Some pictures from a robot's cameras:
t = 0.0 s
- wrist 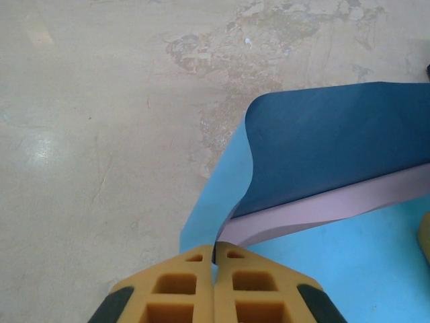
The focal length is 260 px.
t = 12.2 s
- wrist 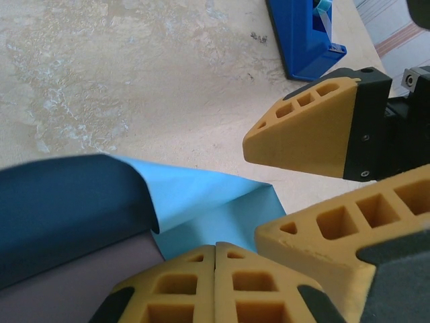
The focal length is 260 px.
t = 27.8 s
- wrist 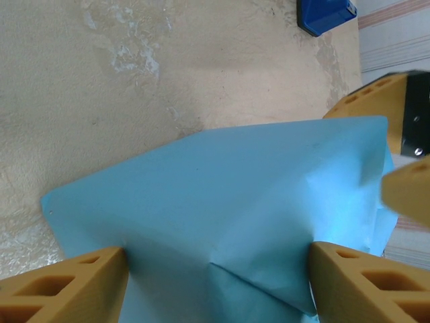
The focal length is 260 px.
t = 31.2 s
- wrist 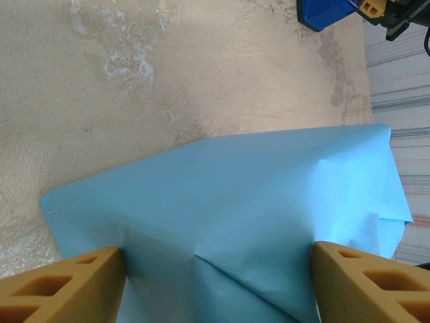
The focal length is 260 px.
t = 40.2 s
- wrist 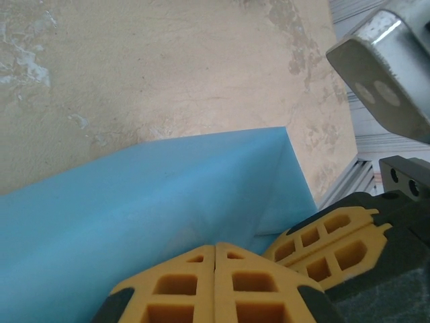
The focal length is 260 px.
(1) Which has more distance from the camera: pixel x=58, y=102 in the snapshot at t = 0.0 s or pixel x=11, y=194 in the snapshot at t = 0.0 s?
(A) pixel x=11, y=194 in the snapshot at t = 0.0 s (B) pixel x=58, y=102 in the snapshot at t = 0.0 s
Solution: (B)
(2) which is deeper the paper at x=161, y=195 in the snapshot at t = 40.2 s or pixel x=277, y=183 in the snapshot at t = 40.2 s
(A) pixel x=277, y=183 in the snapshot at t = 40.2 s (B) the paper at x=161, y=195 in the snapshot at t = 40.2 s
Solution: (A)
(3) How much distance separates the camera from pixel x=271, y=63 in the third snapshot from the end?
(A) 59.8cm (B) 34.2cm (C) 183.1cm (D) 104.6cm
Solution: (B)
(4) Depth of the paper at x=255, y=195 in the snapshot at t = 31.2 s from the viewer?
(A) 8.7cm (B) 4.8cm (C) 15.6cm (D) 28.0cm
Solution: (A)
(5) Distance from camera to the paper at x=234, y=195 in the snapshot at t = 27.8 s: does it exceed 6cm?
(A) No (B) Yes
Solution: (B)
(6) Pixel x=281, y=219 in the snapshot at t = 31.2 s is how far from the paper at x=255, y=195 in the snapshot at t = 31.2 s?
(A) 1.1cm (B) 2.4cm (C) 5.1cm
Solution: (A)
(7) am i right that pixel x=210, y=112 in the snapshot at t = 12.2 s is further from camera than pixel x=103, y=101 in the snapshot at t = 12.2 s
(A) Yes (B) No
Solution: (A)
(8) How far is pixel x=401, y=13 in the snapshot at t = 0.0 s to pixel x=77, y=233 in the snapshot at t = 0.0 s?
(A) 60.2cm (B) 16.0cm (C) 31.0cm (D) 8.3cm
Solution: (A)
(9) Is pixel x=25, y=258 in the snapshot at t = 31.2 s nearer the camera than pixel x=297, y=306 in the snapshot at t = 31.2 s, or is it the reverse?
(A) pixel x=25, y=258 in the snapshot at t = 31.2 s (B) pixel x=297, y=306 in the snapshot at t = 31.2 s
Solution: (B)
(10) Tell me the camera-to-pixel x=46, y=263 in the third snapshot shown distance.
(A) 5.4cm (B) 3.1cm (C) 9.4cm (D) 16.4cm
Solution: (D)
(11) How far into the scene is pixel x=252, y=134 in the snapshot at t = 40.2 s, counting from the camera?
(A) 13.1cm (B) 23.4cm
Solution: (A)
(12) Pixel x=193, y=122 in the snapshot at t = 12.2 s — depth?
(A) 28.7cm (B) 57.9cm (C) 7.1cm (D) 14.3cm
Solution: (A)
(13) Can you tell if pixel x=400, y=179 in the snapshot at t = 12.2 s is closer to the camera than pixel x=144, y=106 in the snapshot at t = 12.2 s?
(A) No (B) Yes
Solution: (B)
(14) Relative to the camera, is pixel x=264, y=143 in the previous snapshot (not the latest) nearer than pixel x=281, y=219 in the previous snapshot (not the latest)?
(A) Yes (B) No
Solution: (B)
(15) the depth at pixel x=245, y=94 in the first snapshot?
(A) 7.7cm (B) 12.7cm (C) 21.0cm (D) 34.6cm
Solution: (D)
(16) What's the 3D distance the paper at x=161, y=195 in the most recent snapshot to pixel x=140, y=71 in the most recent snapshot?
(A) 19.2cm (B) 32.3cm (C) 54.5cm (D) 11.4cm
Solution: (A)
